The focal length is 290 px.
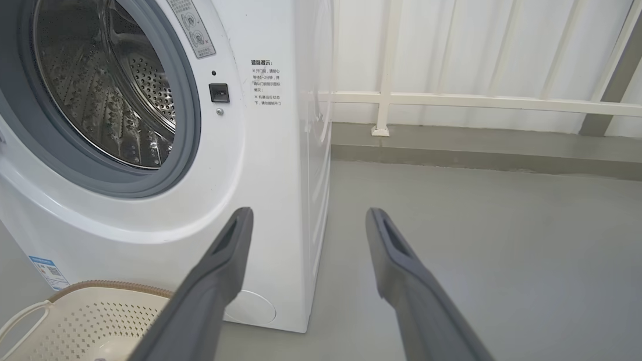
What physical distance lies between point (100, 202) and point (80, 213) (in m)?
0.06

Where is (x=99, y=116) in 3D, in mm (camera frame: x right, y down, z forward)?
(-409, -117, 489)

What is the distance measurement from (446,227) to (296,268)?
521 mm

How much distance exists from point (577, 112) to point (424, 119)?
0.55 meters

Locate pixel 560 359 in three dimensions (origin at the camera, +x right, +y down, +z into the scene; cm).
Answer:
(40.7, 30.4, 50.5)

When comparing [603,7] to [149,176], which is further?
[603,7]

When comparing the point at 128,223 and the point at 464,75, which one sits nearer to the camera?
the point at 128,223

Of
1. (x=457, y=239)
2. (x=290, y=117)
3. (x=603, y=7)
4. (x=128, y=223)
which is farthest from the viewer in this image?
(x=603, y=7)

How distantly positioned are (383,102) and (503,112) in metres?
0.49

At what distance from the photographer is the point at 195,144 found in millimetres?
348

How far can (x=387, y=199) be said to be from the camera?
88.5 centimetres

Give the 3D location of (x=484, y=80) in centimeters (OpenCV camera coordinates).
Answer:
(56.5, -34.8, 101.4)

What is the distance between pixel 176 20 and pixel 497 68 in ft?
3.37

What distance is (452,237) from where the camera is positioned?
2.485 feet

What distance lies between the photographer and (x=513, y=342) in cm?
53.0

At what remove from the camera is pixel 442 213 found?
2.752 ft

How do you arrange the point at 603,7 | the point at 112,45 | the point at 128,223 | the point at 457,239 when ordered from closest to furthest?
the point at 128,223 < the point at 112,45 < the point at 457,239 < the point at 603,7

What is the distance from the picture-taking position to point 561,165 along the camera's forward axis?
1006 mm

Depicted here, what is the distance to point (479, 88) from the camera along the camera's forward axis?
103.1cm

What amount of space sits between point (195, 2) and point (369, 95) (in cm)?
81.8

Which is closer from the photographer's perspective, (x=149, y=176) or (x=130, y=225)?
(x=149, y=176)

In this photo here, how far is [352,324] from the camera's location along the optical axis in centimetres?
55.5

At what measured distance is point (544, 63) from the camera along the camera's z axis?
966 mm
